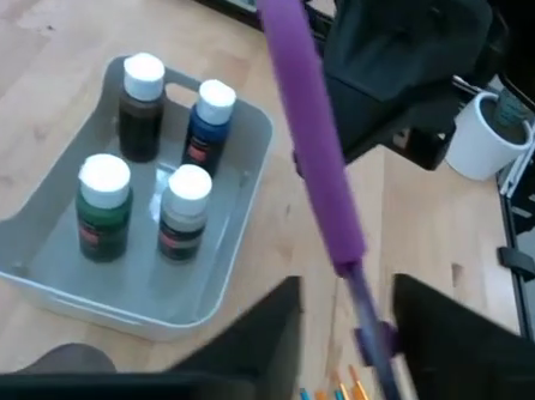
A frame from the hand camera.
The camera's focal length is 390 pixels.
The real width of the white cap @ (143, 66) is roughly 2.7 cm.
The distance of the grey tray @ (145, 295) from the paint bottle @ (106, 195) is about 10.1 cm.
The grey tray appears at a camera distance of 29.9 cm.
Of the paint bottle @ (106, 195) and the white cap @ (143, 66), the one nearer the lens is the paint bottle.
